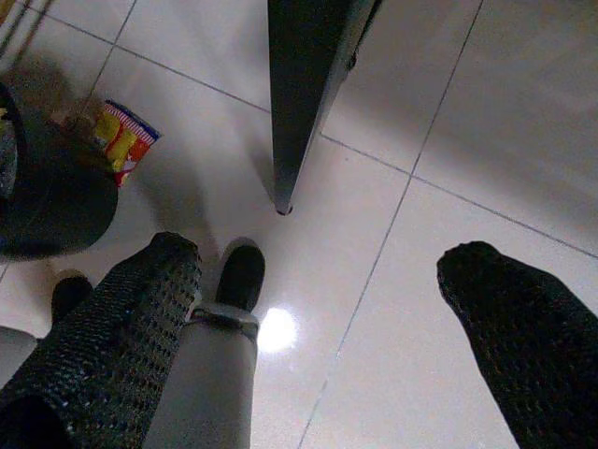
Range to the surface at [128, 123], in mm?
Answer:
About 598 mm.
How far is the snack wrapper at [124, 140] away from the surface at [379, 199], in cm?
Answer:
About 42.3 cm.
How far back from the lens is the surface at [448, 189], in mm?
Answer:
About 638 mm.
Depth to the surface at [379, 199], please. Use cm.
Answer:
About 62.9 cm.
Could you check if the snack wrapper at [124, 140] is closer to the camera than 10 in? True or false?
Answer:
False.
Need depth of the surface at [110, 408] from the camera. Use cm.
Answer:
About 6.1 cm.
